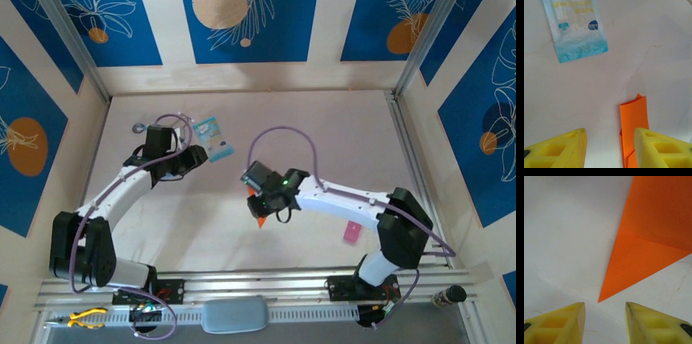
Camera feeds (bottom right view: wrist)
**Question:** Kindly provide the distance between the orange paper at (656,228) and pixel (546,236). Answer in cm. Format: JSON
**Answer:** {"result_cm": 14.4}

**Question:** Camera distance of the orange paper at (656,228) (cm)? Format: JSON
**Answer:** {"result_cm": 17.4}

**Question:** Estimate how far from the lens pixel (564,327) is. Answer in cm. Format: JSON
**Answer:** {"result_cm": 6.0}

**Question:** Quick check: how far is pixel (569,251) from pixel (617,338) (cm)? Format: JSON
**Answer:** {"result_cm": 13.7}

